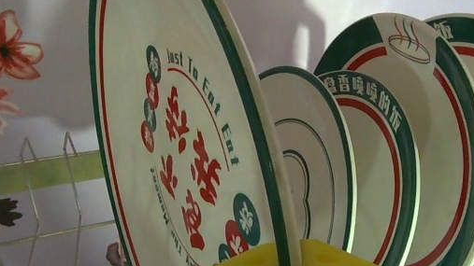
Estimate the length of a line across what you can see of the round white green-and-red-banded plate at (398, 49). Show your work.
Real size ≈ 16.2 cm
Opposite edges: (368, 17), (473, 262)
Size in the image = √((473 − 368)² + (262 − 17)²) = 267 px
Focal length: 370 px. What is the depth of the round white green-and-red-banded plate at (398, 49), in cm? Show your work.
Distance from the camera = focal length × real size ÷ size in the image = 370 × 16.2 ÷ 267 = 22.4 cm
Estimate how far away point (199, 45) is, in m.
0.125
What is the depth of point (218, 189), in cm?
14.1
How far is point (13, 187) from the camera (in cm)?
29.8
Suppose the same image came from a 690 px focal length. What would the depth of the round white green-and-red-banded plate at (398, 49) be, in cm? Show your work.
Distance from the camera = focal length × real size ÷ size in the image = 690 × 16.2 ÷ 267 = 41.9 cm
